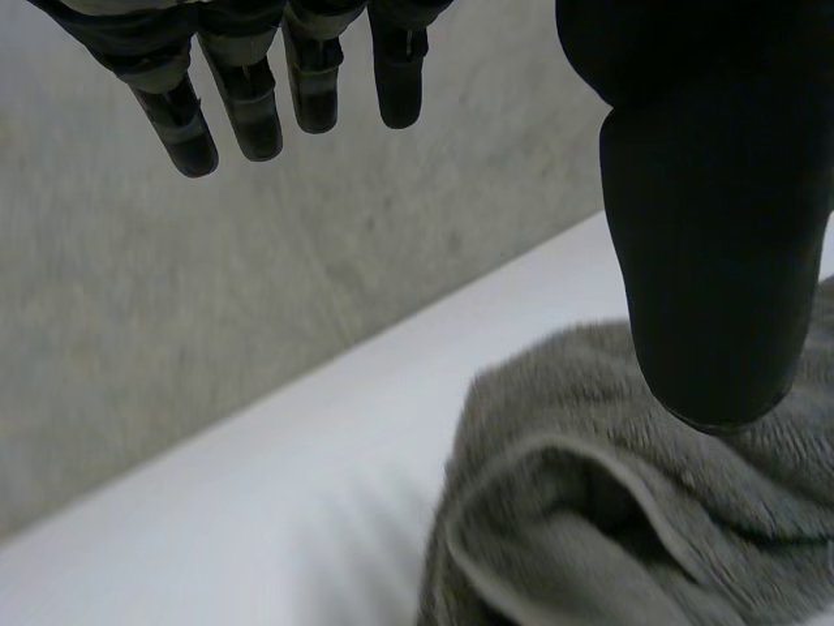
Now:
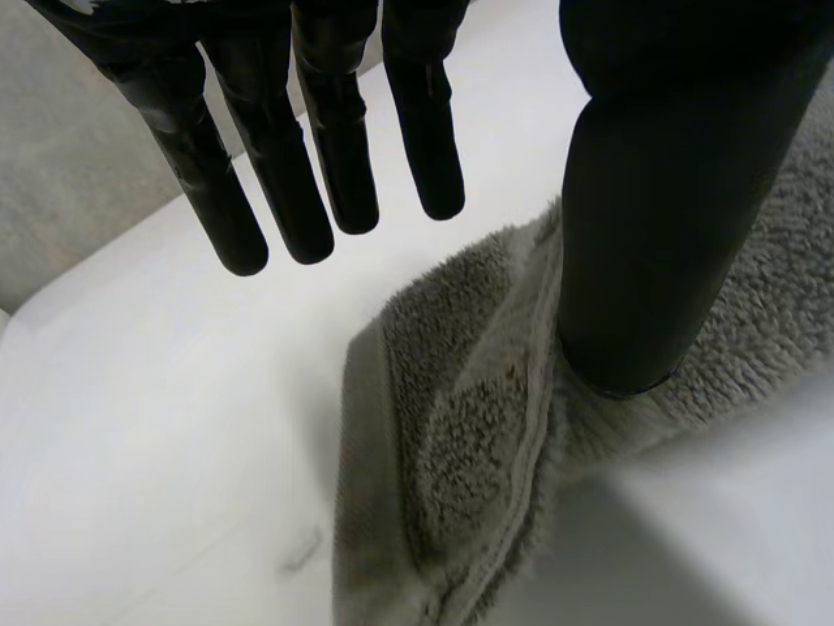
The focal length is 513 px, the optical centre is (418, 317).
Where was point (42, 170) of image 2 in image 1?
[5, 447]
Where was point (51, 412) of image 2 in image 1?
out of view
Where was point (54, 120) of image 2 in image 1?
[31, 403]
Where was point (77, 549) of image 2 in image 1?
out of view
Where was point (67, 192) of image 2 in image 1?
[23, 467]
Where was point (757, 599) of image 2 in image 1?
out of view
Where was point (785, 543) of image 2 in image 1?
out of view
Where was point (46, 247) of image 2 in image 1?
out of view
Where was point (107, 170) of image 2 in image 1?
[70, 446]
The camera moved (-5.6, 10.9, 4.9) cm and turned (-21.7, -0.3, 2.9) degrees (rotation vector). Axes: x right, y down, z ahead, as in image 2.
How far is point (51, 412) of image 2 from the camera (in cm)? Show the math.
Same point in image 1: out of view, so can't triangulate
Depth ≈ 35.6 cm
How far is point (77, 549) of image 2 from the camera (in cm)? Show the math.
Same point in image 1: out of view, so can't triangulate
Depth ≈ 25.0 cm
